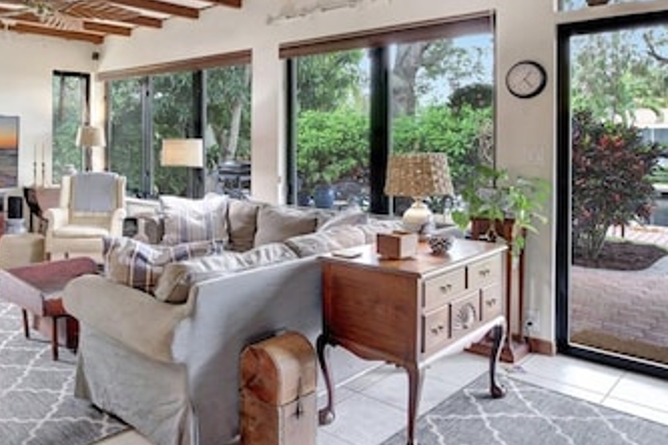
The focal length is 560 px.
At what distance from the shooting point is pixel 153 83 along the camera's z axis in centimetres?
627

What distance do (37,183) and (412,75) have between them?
467 cm

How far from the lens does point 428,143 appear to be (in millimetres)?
4372

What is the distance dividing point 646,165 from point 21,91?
609 cm

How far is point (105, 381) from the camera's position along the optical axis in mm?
2616

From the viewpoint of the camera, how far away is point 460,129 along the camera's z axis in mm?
4248

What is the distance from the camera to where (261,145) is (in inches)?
202

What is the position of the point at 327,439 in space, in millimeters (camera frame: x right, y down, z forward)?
(-58, 962, 2699)

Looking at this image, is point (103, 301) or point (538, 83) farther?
point (538, 83)

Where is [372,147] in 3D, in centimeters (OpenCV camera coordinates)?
(27, -62, 459)

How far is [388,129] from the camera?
451 cm

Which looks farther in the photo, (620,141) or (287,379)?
(620,141)

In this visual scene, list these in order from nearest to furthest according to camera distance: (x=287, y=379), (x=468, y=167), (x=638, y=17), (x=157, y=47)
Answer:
(x=287, y=379) < (x=638, y=17) < (x=468, y=167) < (x=157, y=47)

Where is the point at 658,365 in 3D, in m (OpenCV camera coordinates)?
(1.78, 0.78, 3.76)

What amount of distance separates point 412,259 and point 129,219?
3763 mm

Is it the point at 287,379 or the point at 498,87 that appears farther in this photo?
the point at 498,87

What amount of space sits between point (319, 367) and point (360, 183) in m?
2.14

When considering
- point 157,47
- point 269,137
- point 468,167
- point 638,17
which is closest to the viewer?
point 638,17

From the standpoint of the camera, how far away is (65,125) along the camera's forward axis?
6.56 m

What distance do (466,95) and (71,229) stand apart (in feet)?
11.9

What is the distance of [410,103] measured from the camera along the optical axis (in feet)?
14.4

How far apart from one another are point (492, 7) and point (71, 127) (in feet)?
17.1

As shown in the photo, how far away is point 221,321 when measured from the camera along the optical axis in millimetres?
2320
